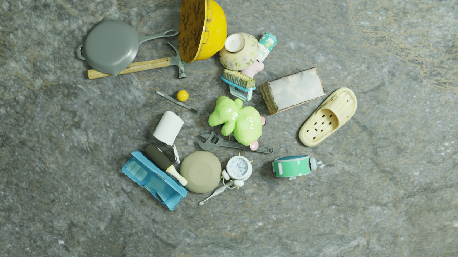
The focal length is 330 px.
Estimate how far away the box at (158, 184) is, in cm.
109.9
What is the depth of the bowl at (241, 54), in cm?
111.3
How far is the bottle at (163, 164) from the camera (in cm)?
111.9
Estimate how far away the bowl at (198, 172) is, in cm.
113.9
